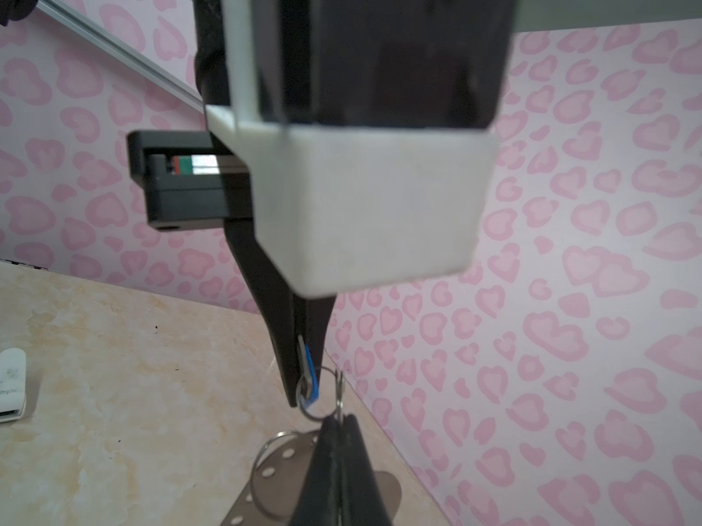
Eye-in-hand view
[request] Given the blue-tagged key at column 309, row 371 and pixel column 148, row 351, return the one farther from the camera.
[reply] pixel column 148, row 351
[request] How far does the camera sit from pixel column 222, row 462?
[reply] 15.5 inches
[request] What distance separates pixel column 158, row 369 from the camera?
[reply] 18.4 inches
[request] How far into the scene is pixel column 660, row 428, counting from the camera?
[reply] 17.3 inches
